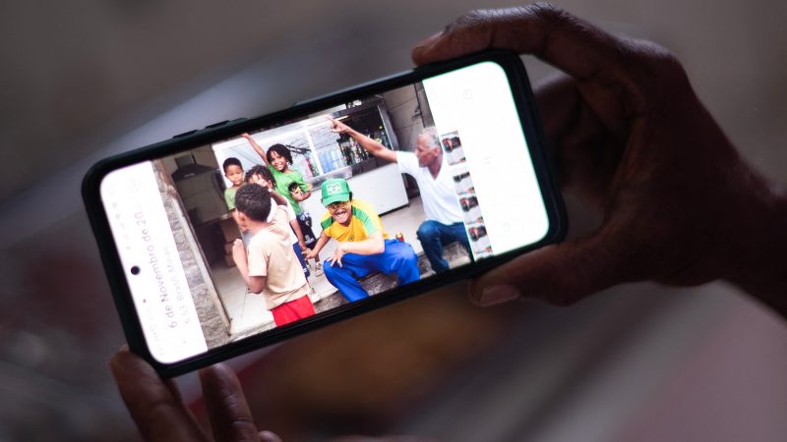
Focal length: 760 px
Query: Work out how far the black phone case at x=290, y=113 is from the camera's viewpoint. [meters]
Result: 0.269 meters
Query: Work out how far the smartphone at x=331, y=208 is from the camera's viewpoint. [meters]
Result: 0.274 meters
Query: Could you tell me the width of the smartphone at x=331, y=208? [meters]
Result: 0.077 meters
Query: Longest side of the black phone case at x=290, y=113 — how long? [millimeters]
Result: 163 millimeters
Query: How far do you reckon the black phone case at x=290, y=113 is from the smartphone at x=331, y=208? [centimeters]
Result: 3.7 centimeters
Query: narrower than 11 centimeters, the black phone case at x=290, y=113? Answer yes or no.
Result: yes
